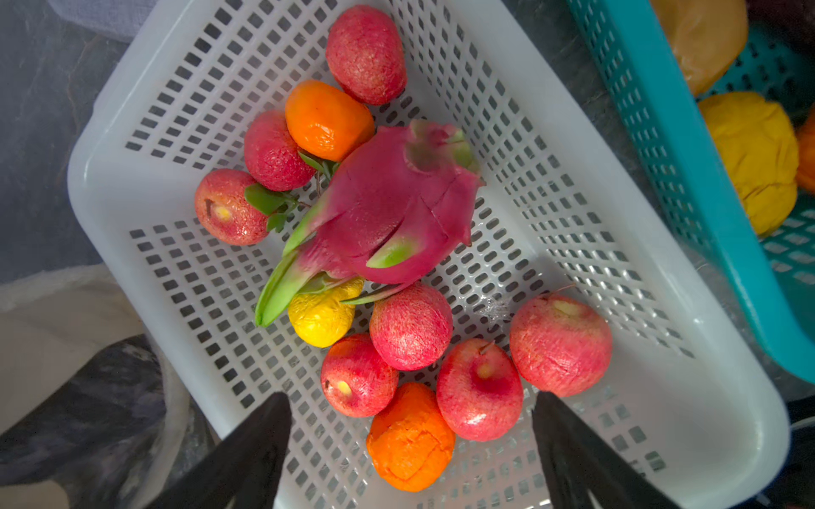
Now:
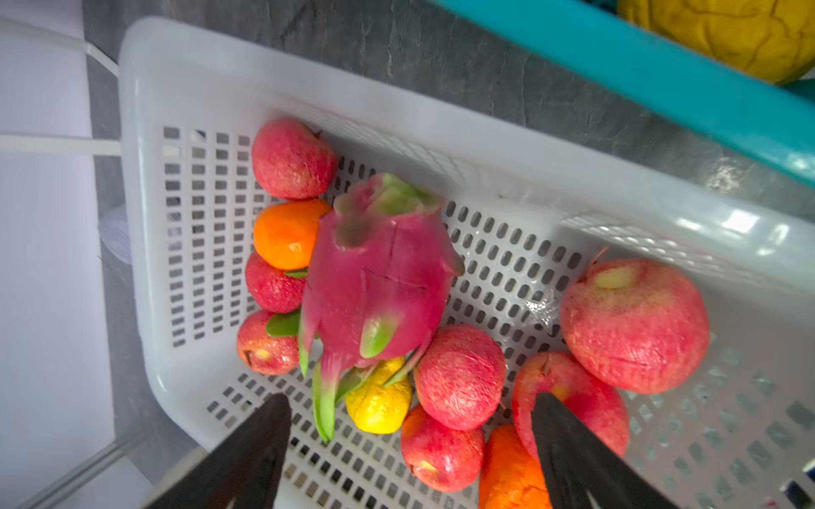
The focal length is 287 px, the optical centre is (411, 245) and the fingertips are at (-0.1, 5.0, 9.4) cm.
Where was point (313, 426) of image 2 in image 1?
[244, 308]
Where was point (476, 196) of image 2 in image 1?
[498, 195]
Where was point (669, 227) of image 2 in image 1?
[656, 274]
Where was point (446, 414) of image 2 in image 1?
[395, 348]
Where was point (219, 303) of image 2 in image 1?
[199, 135]
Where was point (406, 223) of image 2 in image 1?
[464, 178]
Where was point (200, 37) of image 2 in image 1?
out of view
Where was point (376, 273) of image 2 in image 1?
[424, 201]
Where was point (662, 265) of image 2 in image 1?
[599, 315]
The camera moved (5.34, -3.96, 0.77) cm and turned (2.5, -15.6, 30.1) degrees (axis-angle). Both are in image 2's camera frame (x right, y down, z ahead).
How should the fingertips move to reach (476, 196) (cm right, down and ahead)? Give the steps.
Same point in image 1: (498, 195)
Lens distortion: small
Without the rotation = (498, 195) rotated by (-2.5, 15.6, -30.1) degrees = (548, 140)
Disparity in x = 548 − 476 = 72 px
Pixels from centre = 548 − 411 = 137 px
Depth = (focal length × move right − pixels from centre × move ahead) / disparity = (287 × 5.34 − 137 × 0.77) / 72 = (1532.58 − 105.49) / 72 = 1427.09 / 72 = 19.8 cm
Right of the camera ≈ 4.5 cm
Down from the camera ≈ -3.1 cm
Offset = (right, down, depth) − fingertips = (4.5, -3.1, 19.8) − (-0.1, 5.0, 9.4) = (4.6, -8.1, 10.4) cm
Would closing now pinch that exact spot? no
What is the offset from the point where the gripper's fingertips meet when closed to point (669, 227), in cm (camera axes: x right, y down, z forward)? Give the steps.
Same point in image 1: (656, 274)
Lens distortion: small
Without the rotation = (656, 274) rotated by (-2.5, 15.6, -30.1) degrees = (808, 103)
Disparity in x = 808 − 669 = 139 px
Pixels from centre = 808 − 411 = 397 px
Depth = (focal length × move right − pixels from centre × move ahead) / disparity = (287 × 5.34 − 397 × 0.77) / 139 = (1532.58 − 305.69) / 139 = 1226.89 / 139 = 8.8 cm
Right of the camera = (x − centre x) × depth / focal length = (669 − 411) × 8.8 / 287 = 7.9 cm
Down from the camera = (y − centre y) × depth / focal length = (227 − 245) × 8.8 / 287 = -0.6 cm
Offset = (right, down, depth) − fingertips = (7.9, -0.6, 8.8) − (-0.1, 5.0, 9.4) = (8.0, -5.6, -0.6) cm
Would closing now pinch that exact spot? no
